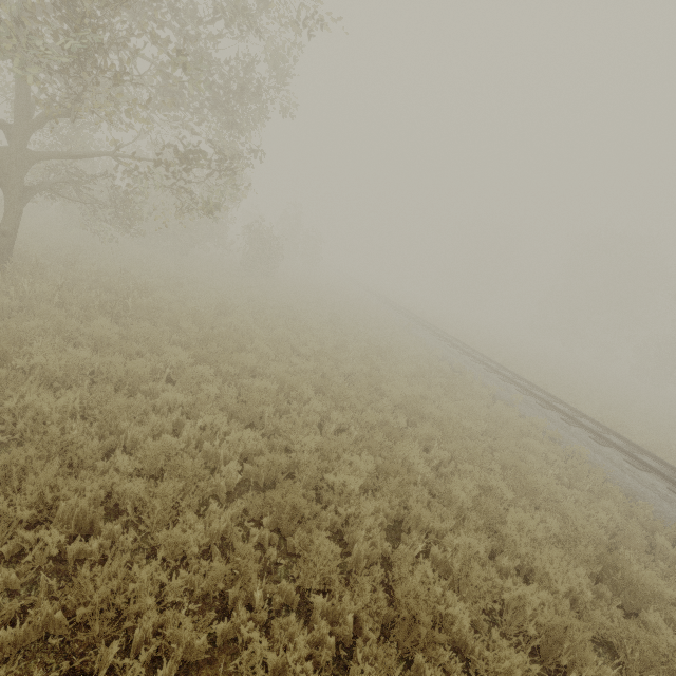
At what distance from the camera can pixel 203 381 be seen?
789cm

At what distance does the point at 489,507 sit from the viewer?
606cm

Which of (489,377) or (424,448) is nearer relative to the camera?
(424,448)

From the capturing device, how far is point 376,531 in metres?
4.98

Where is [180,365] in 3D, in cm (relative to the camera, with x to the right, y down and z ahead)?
(-366, 65, 783)

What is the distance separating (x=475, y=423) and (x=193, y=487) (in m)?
8.60

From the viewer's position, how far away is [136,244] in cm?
1864

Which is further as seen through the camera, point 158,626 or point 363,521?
point 363,521

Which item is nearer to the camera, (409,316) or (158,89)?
(158,89)

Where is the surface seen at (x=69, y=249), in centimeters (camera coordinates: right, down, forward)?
(-1031, -338, 1297)

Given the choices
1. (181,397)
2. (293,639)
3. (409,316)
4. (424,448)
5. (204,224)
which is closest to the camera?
(293,639)

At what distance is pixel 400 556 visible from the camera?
180 inches

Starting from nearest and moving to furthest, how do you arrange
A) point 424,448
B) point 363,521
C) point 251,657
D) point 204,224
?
point 251,657 → point 363,521 → point 424,448 → point 204,224

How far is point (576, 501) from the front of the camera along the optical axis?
26.2ft

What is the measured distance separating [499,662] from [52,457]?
577 cm

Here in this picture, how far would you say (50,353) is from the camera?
6.08m

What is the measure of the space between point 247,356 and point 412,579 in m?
6.20

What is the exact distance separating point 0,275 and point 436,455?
11479mm

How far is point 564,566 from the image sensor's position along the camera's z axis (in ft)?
17.1

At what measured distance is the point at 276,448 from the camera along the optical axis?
6.30m

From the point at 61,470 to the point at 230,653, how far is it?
2.92m
